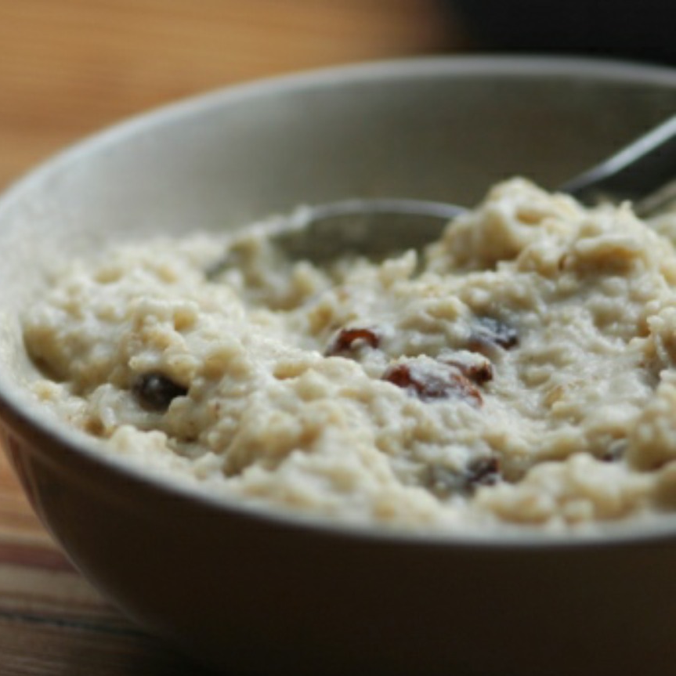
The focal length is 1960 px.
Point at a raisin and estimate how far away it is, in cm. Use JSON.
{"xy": [433, 383], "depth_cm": 31.2}
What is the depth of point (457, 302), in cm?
33.2
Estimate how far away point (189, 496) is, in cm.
27.0
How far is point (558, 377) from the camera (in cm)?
31.9
